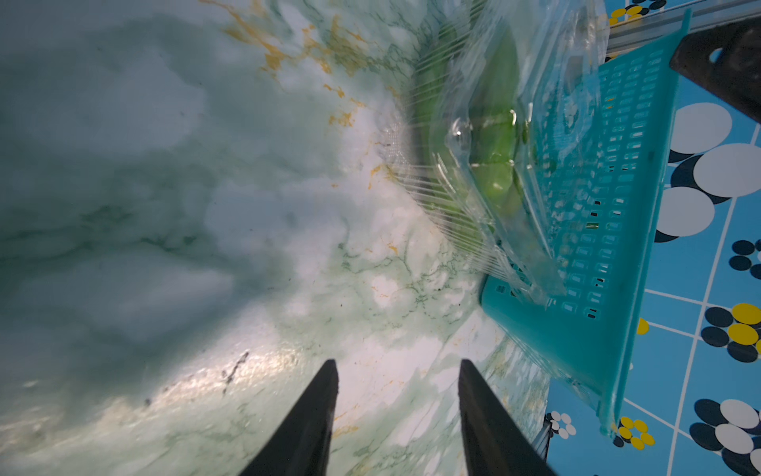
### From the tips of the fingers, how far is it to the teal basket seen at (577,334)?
about 14.4 centimeters

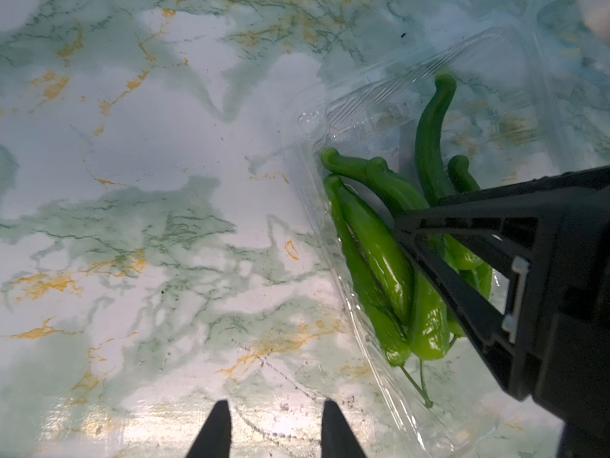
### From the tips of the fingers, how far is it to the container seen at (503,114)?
about 23.4 centimeters

